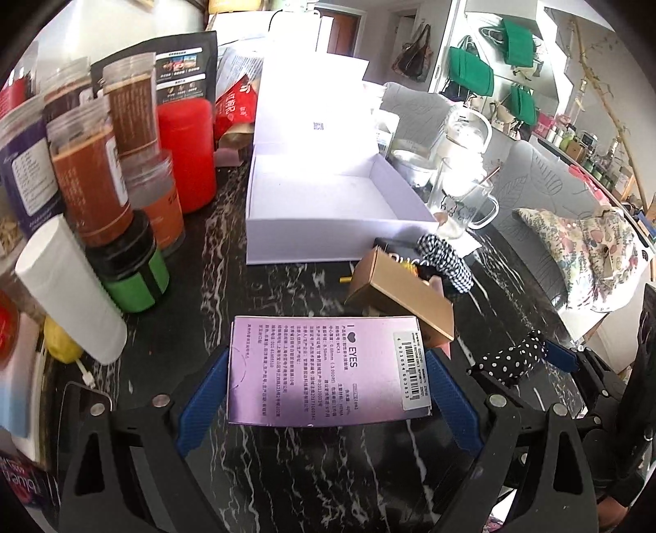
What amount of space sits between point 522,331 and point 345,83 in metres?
0.564

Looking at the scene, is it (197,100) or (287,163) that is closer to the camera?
(197,100)

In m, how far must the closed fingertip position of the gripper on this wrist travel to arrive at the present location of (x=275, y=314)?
0.110

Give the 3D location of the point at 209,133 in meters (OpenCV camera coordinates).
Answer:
(-0.154, -0.189, 0.264)

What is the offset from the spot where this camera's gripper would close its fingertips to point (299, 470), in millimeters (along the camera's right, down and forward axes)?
(-19, 104, 11)

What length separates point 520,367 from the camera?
13.1 cm

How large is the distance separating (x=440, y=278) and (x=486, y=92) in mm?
2077

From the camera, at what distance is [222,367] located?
97mm

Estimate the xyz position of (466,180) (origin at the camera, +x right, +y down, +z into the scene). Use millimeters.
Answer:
(183, -127, 275)

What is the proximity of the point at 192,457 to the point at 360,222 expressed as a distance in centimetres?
26.1

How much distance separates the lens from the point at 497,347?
0.237 m

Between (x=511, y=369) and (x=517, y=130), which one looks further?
(x=517, y=130)

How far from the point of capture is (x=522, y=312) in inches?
11.12

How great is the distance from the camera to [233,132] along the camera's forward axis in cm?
37.0

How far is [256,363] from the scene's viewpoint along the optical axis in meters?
0.100

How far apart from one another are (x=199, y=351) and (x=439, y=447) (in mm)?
221

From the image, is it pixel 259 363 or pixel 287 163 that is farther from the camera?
pixel 287 163

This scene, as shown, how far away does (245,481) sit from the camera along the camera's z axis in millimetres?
128

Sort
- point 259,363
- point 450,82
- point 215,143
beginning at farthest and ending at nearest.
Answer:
point 450,82 > point 215,143 > point 259,363

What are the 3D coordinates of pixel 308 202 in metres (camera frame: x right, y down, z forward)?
(-0.027, -0.110, 0.355)

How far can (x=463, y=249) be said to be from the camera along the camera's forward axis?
347 mm

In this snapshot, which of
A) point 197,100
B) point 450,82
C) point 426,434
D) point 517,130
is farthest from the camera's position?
point 517,130

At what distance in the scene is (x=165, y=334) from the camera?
193 millimetres

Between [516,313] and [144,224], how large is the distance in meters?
0.449

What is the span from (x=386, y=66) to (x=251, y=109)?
2966 millimetres

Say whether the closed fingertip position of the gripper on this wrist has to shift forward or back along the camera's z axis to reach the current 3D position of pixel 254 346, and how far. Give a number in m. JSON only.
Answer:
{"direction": "back", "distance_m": 0.027}

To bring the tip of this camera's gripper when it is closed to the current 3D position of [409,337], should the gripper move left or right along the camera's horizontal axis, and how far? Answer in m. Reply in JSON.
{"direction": "right", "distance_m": 0.040}
